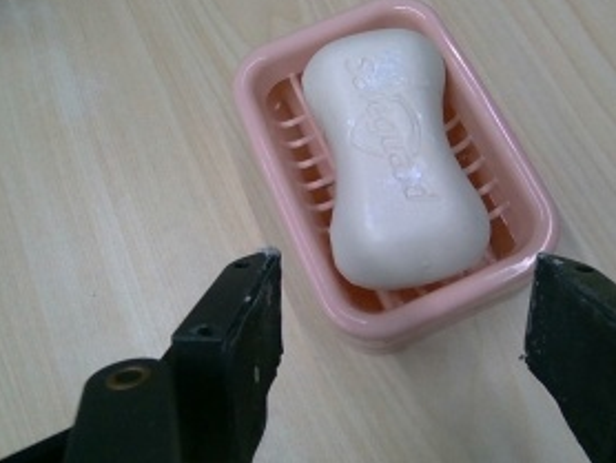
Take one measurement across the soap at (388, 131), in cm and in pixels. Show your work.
True size ≈ 8.9 cm
Endpoints: (366, 31), (422, 284)
Apparent size = √((422 − 366)² + (284 − 31)²) = 259 px
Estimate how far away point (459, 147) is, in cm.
18.3
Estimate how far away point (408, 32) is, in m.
0.167
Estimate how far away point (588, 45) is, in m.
0.207
